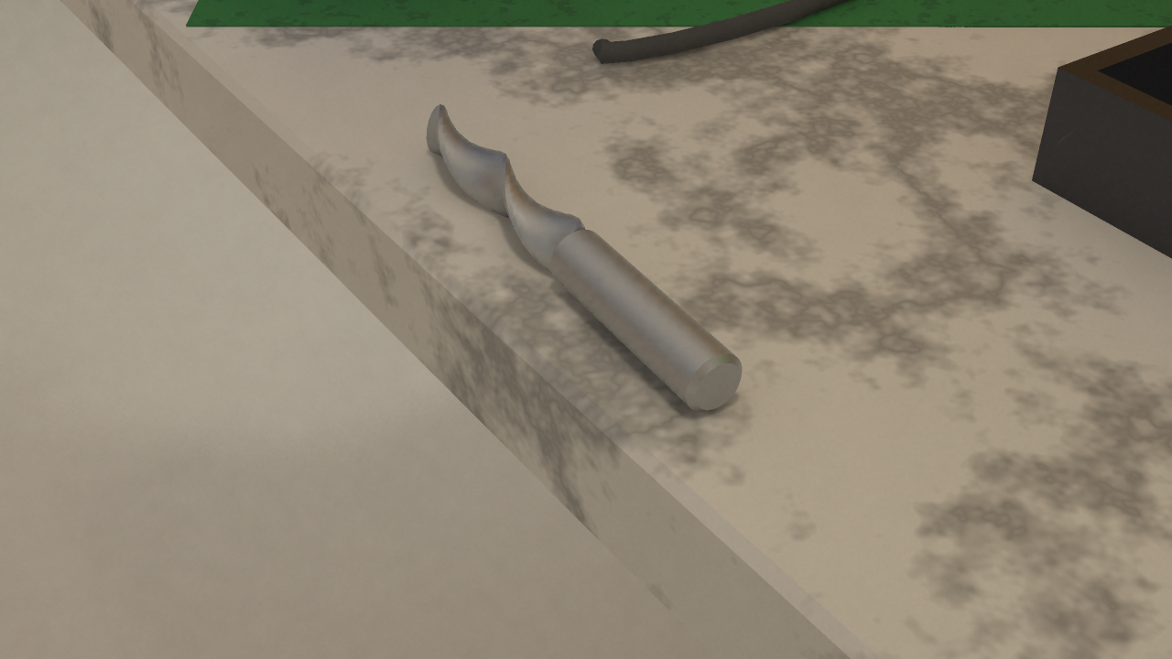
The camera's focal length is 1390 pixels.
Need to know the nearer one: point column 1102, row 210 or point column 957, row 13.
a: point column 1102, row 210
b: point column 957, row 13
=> a
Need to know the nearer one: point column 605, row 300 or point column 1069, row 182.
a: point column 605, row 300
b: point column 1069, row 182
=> a
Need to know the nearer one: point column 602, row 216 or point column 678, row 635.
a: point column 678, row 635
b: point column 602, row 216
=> b
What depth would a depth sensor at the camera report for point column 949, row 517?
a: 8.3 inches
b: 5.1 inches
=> a
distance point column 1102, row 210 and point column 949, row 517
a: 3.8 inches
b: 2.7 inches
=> a
